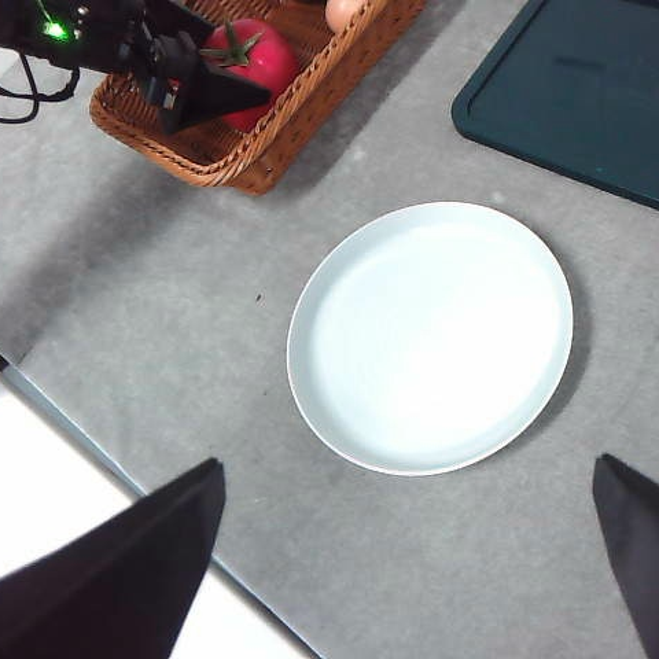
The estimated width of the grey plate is 18.5 cm.
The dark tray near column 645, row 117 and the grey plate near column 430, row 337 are 20.7 cm apart.
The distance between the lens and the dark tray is 41.7 cm.
